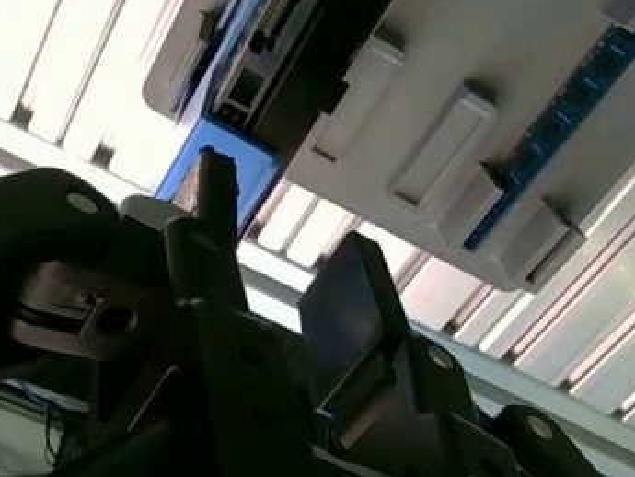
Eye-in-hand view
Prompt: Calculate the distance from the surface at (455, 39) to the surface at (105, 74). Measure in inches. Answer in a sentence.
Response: A straight line from the surface at (455, 39) to the surface at (105, 74) would be 5.7 inches long.

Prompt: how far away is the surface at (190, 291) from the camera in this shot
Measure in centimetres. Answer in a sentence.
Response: From the lens, the surface at (190, 291) is about 9.9 centimetres away.

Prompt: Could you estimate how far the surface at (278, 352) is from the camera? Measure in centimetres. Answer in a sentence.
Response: The camera sees the surface at (278, 352) at a depth of 9.1 centimetres.

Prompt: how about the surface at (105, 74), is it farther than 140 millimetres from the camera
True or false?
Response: true

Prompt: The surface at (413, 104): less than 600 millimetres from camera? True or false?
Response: true

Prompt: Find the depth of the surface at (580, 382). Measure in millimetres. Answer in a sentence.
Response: The surface at (580, 382) appears at a camera distance of 410 millimetres.

